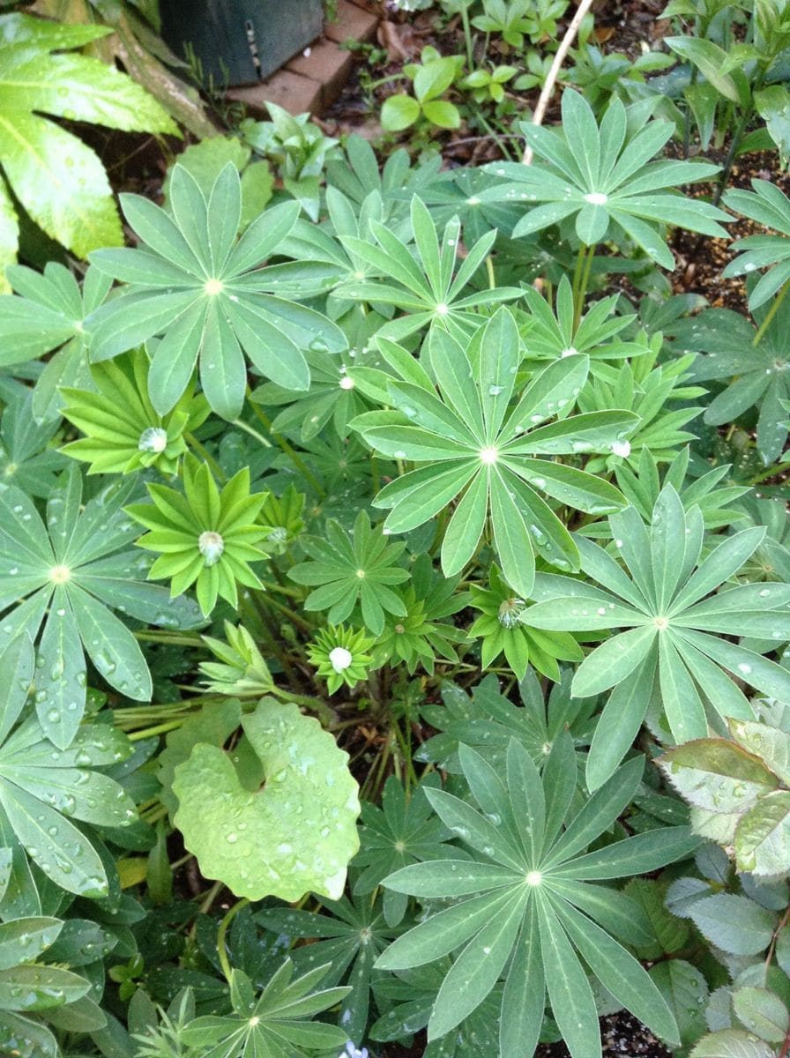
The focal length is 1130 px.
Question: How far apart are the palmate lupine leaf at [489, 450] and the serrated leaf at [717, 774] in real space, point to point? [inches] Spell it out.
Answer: six inches

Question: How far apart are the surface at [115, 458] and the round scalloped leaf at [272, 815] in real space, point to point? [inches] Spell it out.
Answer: seven inches

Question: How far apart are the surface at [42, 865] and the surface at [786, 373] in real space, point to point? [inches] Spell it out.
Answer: eighteen inches

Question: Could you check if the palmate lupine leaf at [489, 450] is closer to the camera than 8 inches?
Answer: nope

